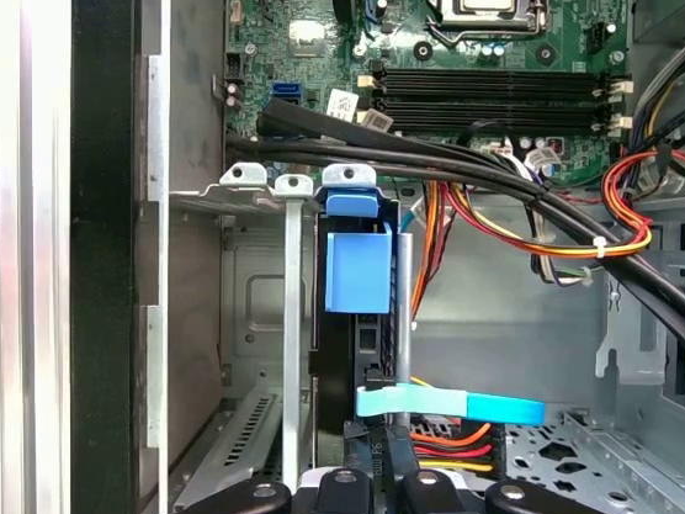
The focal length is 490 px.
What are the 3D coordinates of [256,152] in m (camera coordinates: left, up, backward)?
(0.045, 0.055, -0.257)

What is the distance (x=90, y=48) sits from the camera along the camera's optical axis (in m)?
0.141

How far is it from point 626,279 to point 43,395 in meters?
0.355

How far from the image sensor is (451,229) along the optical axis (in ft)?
1.040

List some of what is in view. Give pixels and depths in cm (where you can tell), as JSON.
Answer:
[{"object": "light blue flat cable", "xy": [446, 407]}, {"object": "motherboard", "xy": [446, 24], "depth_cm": 29.1}, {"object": "drive cage", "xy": [354, 273], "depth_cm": 15.9}]

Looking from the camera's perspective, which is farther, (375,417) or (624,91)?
(624,91)

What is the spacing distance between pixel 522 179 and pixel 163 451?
194 millimetres

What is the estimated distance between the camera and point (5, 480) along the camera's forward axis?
327 mm

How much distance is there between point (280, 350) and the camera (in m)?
0.315

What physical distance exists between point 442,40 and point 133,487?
27.8 centimetres

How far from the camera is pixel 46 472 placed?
0.327 meters

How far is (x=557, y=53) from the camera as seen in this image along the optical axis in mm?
293

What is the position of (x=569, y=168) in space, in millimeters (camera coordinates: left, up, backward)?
(-140, 55, -296)

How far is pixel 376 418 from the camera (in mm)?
166

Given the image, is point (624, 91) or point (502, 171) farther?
point (624, 91)

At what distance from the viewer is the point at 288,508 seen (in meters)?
0.101

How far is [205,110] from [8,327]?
203 millimetres

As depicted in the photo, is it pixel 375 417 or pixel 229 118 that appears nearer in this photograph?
pixel 375 417
